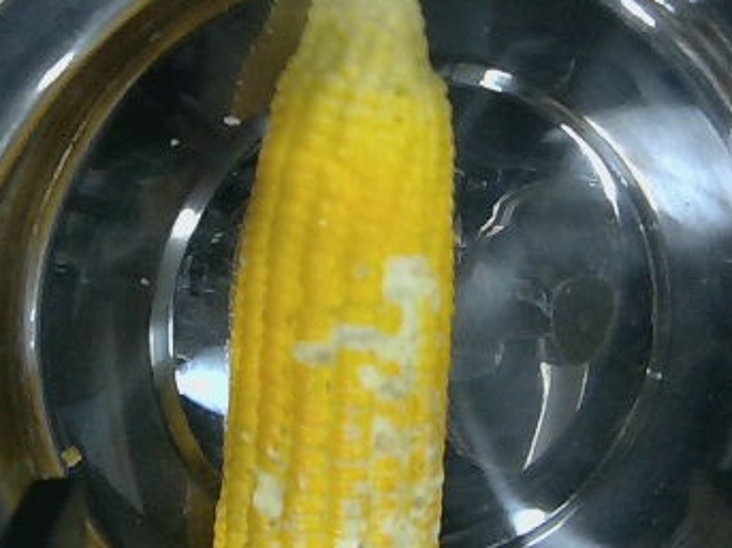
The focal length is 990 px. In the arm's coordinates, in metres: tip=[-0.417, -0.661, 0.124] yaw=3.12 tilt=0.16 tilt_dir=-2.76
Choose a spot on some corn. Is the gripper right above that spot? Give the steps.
Corn: at (327, 512)
Where the gripper would land: (345, 433)
Offset right in the image ≈ -0.004 m
Offset up in the image ≈ -0.015 m
Image right, in the arm's axes = (cos(yaw), sin(yaw)) = (cos(3.12), sin(3.12)) = (-1.000, 0.022)
Image up, in the arm's axes = (-sin(yaw), cos(yaw)) = (-0.022, -1.000)
Move = offset right × image right + offset up × image up = -0.004 × (-1.000, 0.022) + (-0.015) × (-0.022, -1.000) = (0.004, 0.015) m
Target = tip + move = (-0.417, -0.661) + (0.004, 0.015) = (-0.413, -0.646) m
Distance to move = √(0.004² + 0.015²) = 0.016 m
Lined up (within 0.02 m)? 0.016 < 0.02, so yes
